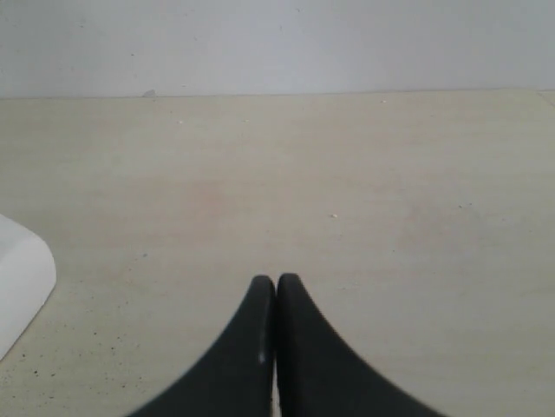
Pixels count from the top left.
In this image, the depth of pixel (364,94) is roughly 65.2 centimetres.
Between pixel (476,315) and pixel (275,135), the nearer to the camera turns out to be pixel (476,315).
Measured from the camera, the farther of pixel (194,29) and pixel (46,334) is pixel (194,29).
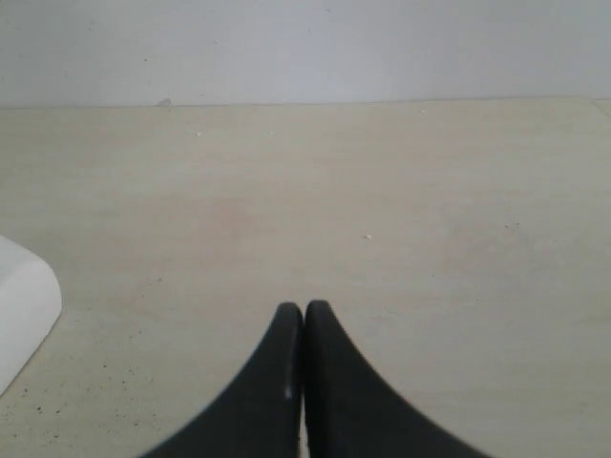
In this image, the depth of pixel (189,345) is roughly 32.3 centimetres.
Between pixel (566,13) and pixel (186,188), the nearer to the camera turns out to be pixel (186,188).
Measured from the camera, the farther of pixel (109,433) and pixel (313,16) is pixel (313,16).
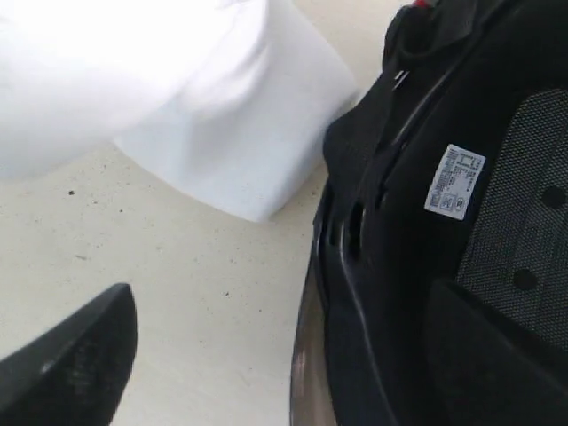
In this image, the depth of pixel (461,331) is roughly 9.9 centimetres.
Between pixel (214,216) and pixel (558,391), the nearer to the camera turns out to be pixel (558,391).
